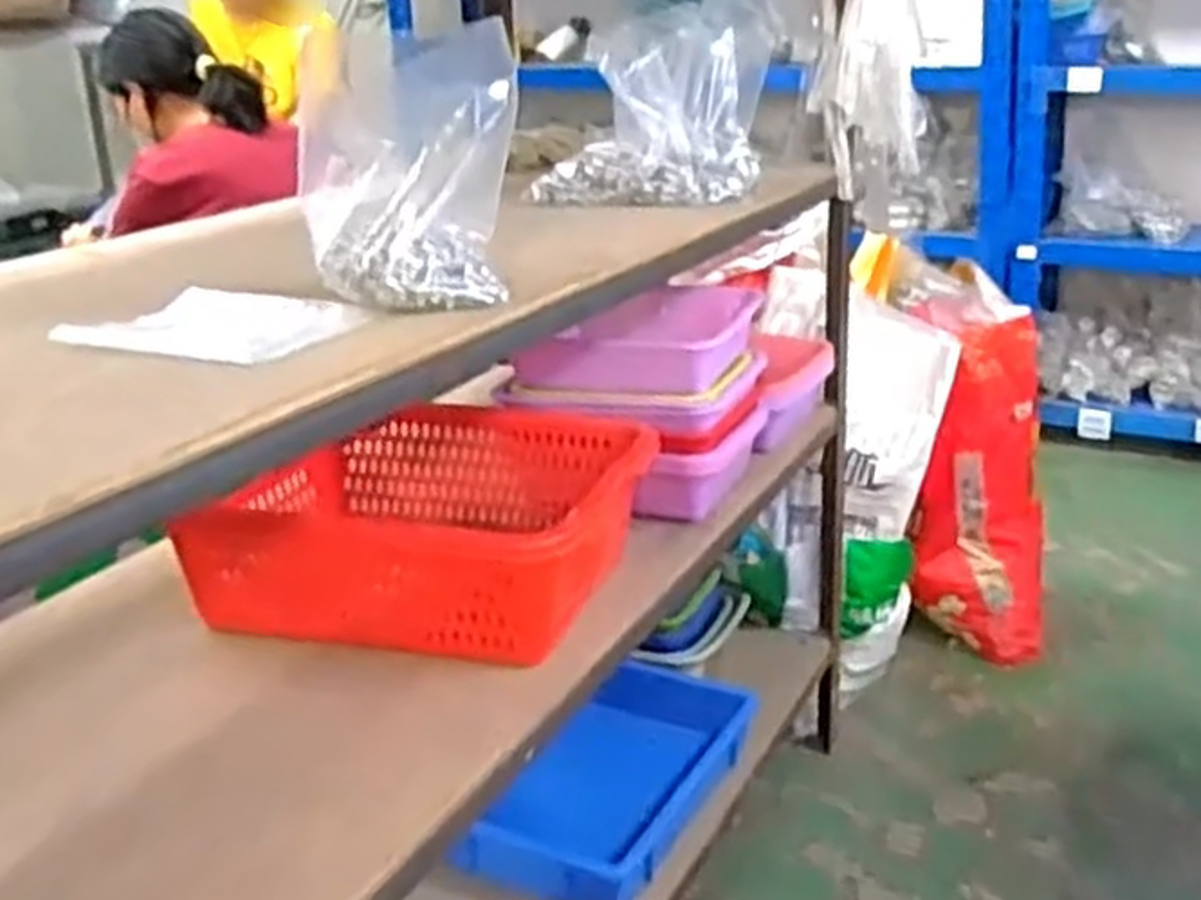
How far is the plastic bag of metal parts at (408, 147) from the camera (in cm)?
91.5
